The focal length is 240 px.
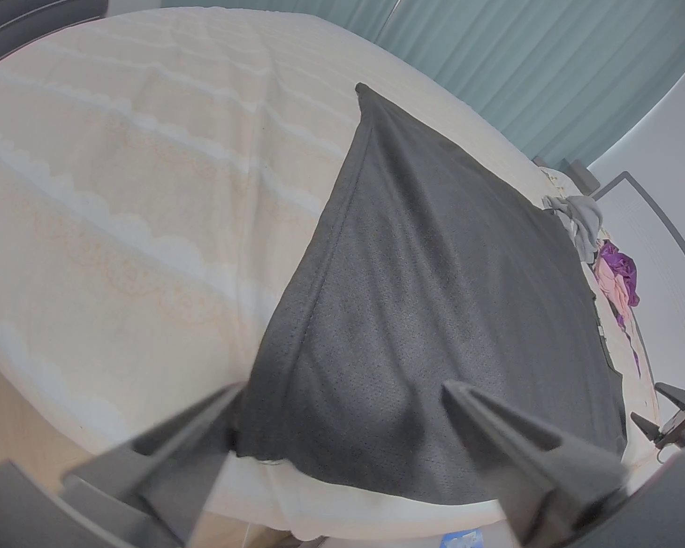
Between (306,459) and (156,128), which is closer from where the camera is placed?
(306,459)

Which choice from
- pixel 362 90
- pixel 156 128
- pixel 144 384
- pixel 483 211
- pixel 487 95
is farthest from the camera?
pixel 487 95

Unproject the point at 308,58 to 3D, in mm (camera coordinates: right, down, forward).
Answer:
(-56, -350, 311)

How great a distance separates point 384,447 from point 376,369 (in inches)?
1.39

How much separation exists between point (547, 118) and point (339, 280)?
1.957 metres

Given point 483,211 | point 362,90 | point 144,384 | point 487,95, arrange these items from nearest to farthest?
1. point 144,384
2. point 483,211
3. point 362,90
4. point 487,95

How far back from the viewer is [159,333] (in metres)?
0.083

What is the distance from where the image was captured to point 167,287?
0.093 meters

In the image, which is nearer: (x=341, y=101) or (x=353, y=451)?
(x=353, y=451)

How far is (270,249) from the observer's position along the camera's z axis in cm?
12.4

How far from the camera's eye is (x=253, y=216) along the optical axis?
0.419 ft

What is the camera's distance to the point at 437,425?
0.343 feet

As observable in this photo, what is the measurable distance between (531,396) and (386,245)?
6.45 inches

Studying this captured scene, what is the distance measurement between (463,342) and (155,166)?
8.51 inches

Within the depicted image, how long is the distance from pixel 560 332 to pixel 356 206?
27.1 centimetres

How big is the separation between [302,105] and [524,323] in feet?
0.984

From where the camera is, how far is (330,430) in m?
0.086

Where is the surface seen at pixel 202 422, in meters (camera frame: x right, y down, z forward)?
(-0.045, 0.047, 0.064)

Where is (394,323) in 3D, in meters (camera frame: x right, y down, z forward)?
(0.028, 0.026, 0.126)

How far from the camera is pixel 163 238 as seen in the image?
3.97 inches

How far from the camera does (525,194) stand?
18.16 inches

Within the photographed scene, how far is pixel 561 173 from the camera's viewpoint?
3.383 ft
